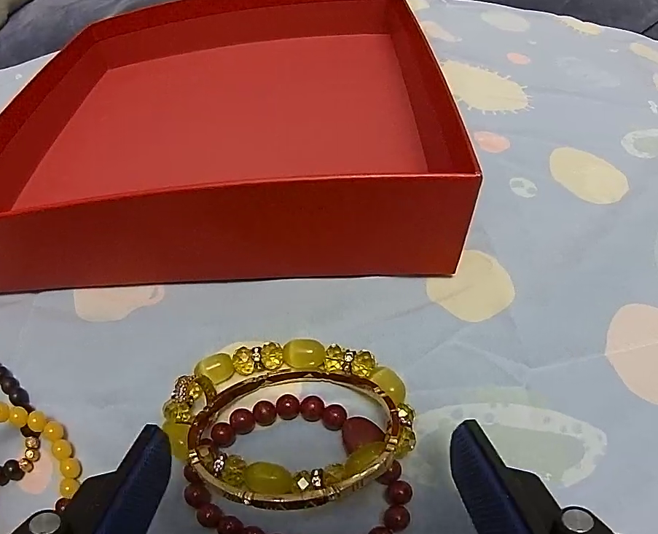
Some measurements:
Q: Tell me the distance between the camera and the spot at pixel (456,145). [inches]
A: 6.1in.
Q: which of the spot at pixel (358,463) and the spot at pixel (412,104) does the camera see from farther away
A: The spot at pixel (412,104).
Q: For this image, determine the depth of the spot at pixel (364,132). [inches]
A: 9.0in.
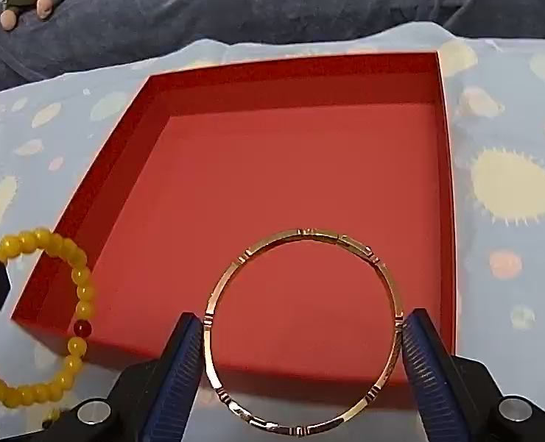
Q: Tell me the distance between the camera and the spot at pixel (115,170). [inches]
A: 13.2in.
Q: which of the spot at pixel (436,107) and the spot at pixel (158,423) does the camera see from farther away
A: The spot at pixel (436,107).
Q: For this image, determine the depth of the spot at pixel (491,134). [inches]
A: 11.7in.
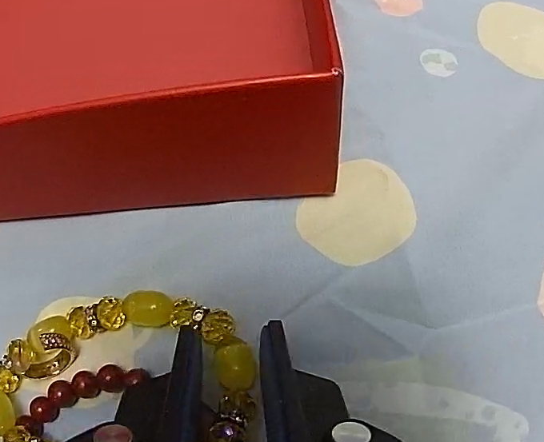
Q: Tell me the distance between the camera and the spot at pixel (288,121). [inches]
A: 4.4in.
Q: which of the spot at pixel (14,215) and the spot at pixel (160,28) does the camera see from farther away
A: The spot at pixel (160,28).
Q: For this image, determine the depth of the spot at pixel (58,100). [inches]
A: 6.9in.
